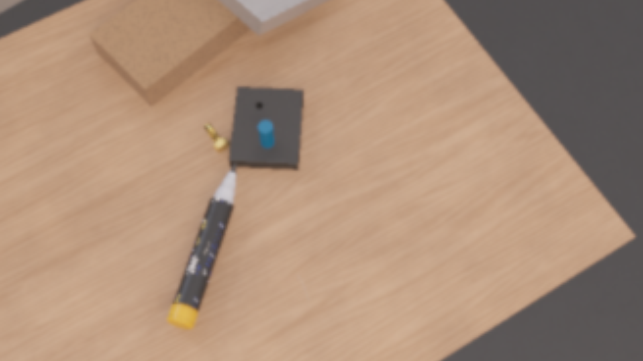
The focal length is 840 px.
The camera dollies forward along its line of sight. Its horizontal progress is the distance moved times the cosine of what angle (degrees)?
about 66 degrees
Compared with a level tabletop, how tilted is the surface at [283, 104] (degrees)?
about 0 degrees
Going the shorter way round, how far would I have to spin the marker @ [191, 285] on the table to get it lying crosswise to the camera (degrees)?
about 75 degrees
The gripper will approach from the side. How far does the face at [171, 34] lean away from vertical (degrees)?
about 90 degrees
